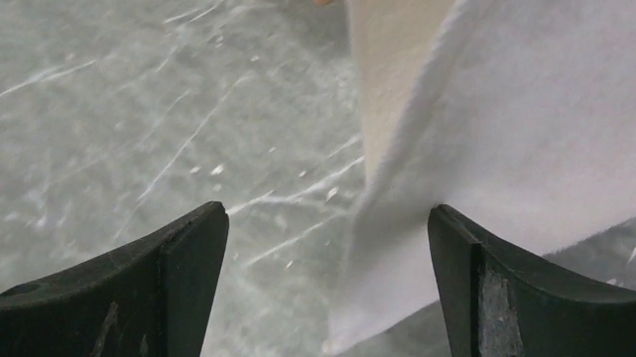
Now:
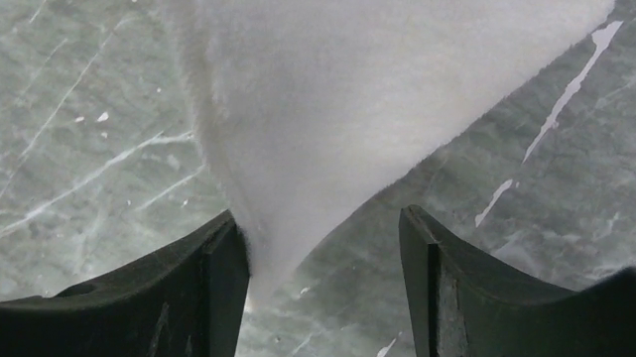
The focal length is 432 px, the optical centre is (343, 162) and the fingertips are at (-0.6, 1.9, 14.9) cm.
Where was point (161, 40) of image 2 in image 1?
[277, 101]
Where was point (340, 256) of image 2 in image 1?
[437, 337]
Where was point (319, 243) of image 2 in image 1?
[412, 316]
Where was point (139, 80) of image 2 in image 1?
[254, 137]
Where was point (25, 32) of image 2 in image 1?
[151, 80]
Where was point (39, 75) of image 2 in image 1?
[161, 123]
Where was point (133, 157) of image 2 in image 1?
[243, 212]
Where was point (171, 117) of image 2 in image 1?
[281, 177]
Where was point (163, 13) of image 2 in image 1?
[280, 74]
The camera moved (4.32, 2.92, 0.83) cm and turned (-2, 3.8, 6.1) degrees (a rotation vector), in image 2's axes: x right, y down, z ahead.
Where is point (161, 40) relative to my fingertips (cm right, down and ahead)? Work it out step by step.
Same point in image 1: (277, 101)
Lens distortion: small
Corrected for the turn = (277, 101) rotated by (2, -3.8, -6.1) degrees = (240, 94)
Parallax in x = 240 - 161 = 79 px
Pixels from centre = 240 - 343 = -103 px
Depth = (focal length * move right - pixels from centre * move ahead) / parallax = (432 * 4.32 - (-103) * 0.83) / 79 = (1866.24 - (-85.49)) / 79 = 1951.73 / 79 = 24.7 cm
Right of the camera = (x - centre x) * depth / focal length = (161 - 343) * 24.7 / 432 = -10.4 cm
Down from the camera = (y - centre y) * depth / focal length = (40 - 162) * 24.7 / 432 = -7.0 cm
From the fingertips = (right, down, depth) - fingertips = (-10.4, -7.0, 24.7) - (-0.6, 1.9, 14.9) = (-9.8, -8.9, 9.8) cm
If I closed now, would that point be between the fingertips? no
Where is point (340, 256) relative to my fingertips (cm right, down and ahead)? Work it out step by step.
Same point in image 1: (437, 337)
Lens distortion: small
Corrected for the turn = (437, 337) rotated by (2, -3.8, -6.1) degrees = (423, 308)
Parallax in x = 423 - 340 = 83 px
Pixels from centre = 423 - 343 = 80 px
Depth = (focal length * move right - pixels from centre * move ahead) / parallax = (432 * 4.32 - 80 * 0.83) / 83 = (1866.24 - 66.4) / 83 = 1799.84 / 83 = 21.7 cm
Right of the camera = (x - centre x) * depth / focal length = (340 - 343) * 21.7 / 432 = -0.2 cm
Down from the camera = (y - centre y) * depth / focal length = (256 - 162) * 21.7 / 432 = 4.7 cm
From the fingertips = (right, down, depth) - fingertips = (-0.2, 4.7, 21.7) - (-0.6, 1.9, 14.9) = (0.4, 2.8, 6.8) cm
If I closed now, would that point be between the fingertips? no
